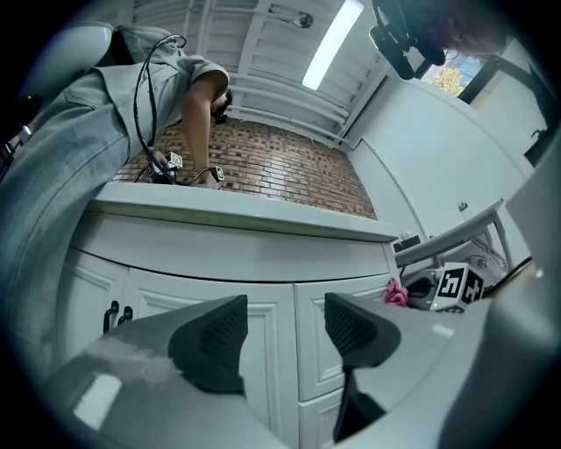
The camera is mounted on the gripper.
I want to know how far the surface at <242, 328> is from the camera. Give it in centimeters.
7.9 cm.
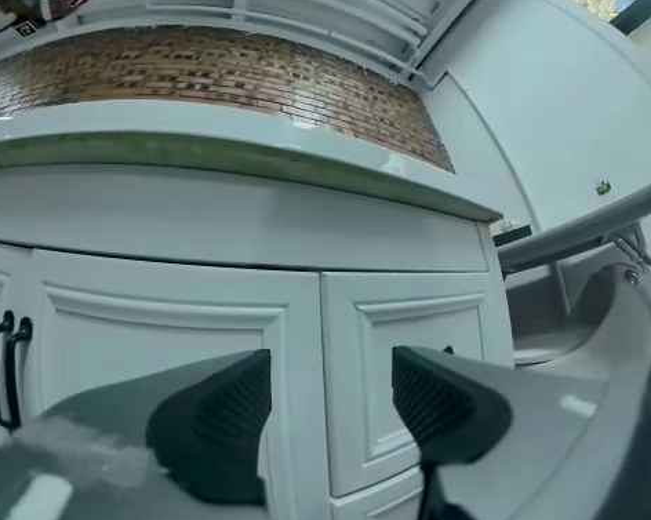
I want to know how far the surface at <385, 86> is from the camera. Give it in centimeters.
125.5 cm.
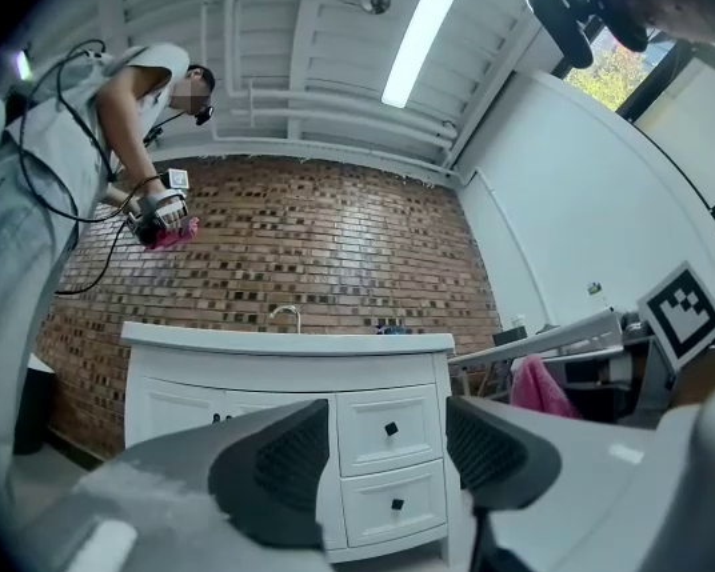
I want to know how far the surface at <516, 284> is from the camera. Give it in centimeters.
112.5 cm.
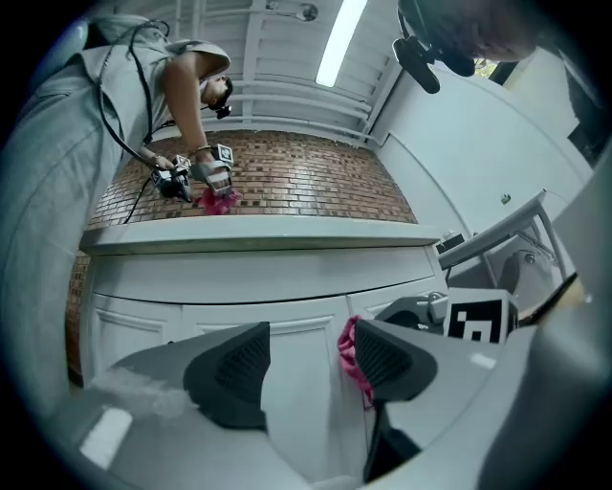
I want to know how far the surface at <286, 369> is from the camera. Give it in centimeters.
17.9 cm.
